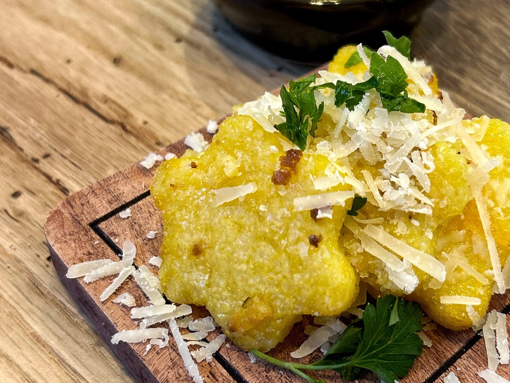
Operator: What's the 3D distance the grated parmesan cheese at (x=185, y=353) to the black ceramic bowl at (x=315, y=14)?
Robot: Roughly 5.5 inches
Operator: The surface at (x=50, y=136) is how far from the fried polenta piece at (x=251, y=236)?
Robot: Roughly 4.9 inches
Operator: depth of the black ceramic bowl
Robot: Roughly 17.5 inches
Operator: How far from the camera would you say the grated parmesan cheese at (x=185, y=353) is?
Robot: Roughly 14.1 inches
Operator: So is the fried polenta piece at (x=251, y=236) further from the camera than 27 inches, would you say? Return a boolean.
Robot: False
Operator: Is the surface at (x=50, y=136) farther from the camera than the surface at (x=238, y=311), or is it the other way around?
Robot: The surface at (x=50, y=136)
